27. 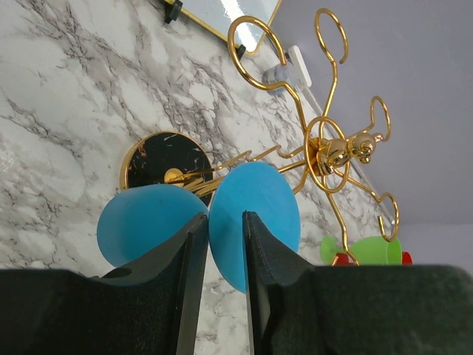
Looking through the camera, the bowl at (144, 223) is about twenty-two centimetres away.
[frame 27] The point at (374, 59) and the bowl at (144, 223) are sixty-four centimetres apart.
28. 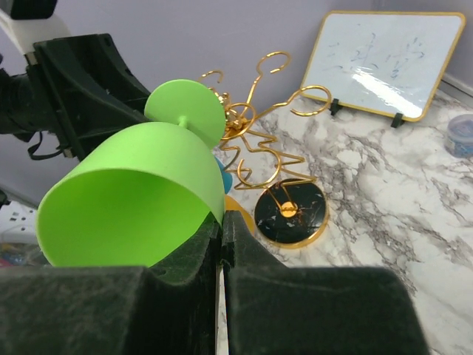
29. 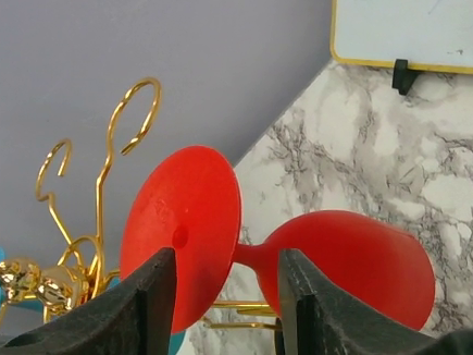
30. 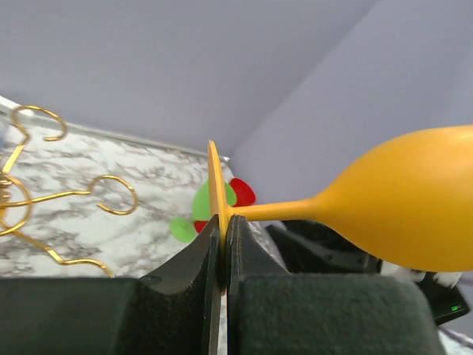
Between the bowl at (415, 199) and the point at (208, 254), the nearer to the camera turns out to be the point at (208, 254).
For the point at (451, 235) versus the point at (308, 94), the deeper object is the point at (308, 94).
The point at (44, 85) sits sixty-nine centimetres from the camera.
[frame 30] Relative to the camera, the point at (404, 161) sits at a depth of fifteen centimetres.
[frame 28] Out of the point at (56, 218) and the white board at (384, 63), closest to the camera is the point at (56, 218).
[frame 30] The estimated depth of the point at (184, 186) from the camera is ninety-one centimetres.
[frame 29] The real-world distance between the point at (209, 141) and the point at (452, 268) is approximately thirty-nine centimetres.
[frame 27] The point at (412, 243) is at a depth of one hundred centimetres.
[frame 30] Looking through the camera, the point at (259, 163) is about one hundred thirteen centimetres away.
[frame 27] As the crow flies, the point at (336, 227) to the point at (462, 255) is forty-four centimetres.
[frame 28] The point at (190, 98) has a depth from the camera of twenty-six centimetres.
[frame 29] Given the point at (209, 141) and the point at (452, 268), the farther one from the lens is the point at (209, 141).
